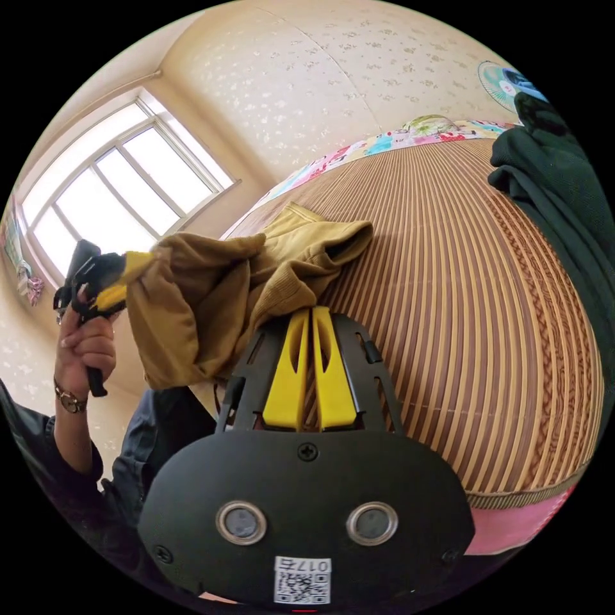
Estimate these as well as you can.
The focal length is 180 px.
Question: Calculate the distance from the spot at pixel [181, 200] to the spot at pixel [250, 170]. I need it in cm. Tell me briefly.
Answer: The distance from the spot at pixel [181, 200] to the spot at pixel [250, 170] is 79.0 cm.

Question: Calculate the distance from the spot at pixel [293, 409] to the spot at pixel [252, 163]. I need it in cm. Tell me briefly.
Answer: The distance from the spot at pixel [293, 409] to the spot at pixel [252, 163] is 222.0 cm.

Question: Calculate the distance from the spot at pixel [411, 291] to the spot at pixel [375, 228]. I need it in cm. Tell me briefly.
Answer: The distance from the spot at pixel [411, 291] to the spot at pixel [375, 228] is 12.0 cm.

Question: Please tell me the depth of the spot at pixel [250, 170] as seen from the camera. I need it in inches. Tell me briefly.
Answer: The z-distance from the camera to the spot at pixel [250, 170] is 59.1 in.

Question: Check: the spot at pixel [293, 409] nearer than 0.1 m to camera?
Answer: yep

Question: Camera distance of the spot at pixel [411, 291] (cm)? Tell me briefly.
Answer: The camera sees the spot at pixel [411, 291] at a depth of 12.9 cm.

